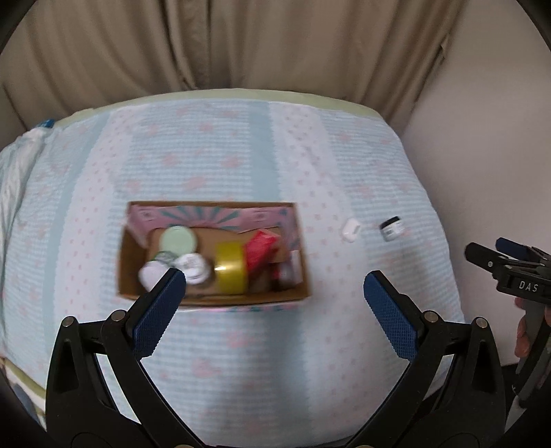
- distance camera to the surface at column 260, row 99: 24.5 inches.
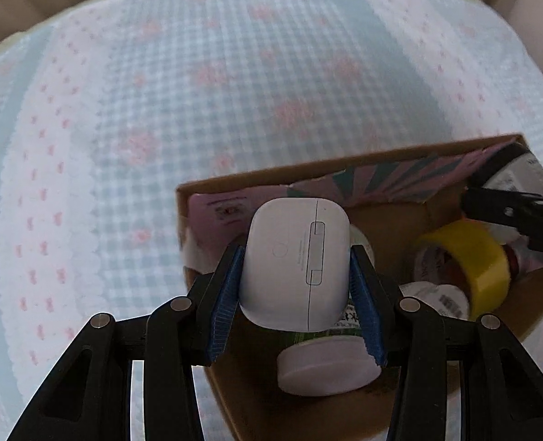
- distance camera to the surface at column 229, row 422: 4.8 inches.
